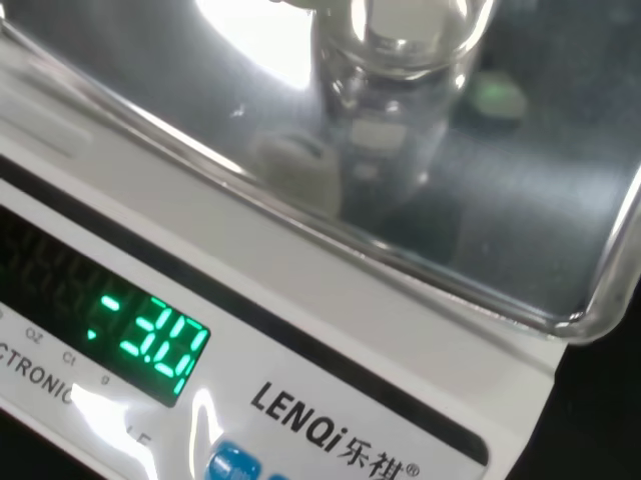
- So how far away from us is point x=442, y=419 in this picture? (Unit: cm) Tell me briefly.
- Roughly 15.3 centimetres from the viewpoint.
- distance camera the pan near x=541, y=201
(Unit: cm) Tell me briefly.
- It's 15.5 centimetres away.
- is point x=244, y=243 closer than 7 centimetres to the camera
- no
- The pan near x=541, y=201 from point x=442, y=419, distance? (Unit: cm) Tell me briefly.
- I get 6.0 centimetres.
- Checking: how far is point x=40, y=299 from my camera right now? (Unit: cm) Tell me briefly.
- Roughly 17.6 centimetres.
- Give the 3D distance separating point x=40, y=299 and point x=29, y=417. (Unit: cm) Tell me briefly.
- Roughly 3.5 centimetres.
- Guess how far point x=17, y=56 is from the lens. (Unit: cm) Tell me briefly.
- Approximately 18.5 centimetres.
